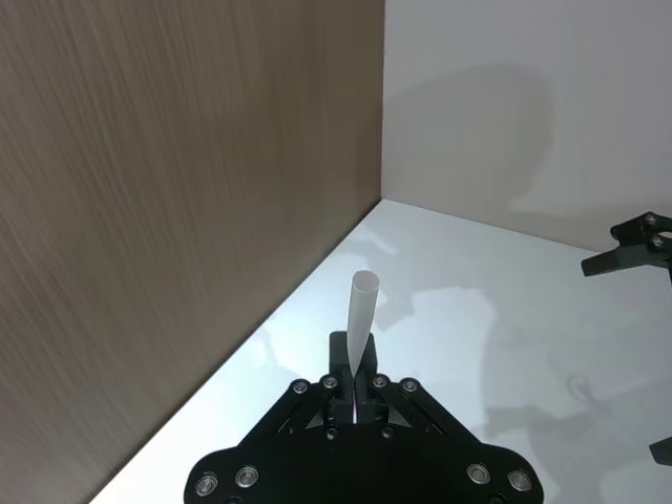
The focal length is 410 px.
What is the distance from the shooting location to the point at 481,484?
0.107m

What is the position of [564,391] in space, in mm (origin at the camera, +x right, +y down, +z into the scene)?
(263, 157, 469)

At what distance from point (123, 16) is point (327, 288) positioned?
425 mm

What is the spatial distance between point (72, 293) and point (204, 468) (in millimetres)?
270

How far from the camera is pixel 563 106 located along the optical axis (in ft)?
1.892

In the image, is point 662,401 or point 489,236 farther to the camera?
point 489,236

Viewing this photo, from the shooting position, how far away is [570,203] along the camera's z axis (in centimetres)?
64.8

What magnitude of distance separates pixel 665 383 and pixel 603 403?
0.284 feet

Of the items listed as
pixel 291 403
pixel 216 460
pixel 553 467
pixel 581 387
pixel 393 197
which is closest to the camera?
pixel 216 460

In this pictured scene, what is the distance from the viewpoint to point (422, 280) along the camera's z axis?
63.1 centimetres

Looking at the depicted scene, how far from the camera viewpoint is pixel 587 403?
45.5 centimetres

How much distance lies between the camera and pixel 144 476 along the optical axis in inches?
16.10

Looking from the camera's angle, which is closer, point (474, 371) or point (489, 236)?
point (474, 371)

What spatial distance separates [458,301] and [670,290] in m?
0.313

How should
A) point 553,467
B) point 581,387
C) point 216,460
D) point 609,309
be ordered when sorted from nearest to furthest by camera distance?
point 216,460 → point 553,467 → point 581,387 → point 609,309

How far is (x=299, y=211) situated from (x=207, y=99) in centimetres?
22.8

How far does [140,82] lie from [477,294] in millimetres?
496

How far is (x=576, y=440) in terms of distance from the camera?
1.386 feet

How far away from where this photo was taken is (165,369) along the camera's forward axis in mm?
432

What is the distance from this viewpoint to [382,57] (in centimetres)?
65.8

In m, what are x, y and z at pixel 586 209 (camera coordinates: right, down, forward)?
(0.393, -0.070, 0.641)

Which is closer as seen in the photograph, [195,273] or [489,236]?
[195,273]

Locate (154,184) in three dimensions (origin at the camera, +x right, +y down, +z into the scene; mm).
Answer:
(-155, -60, 354)
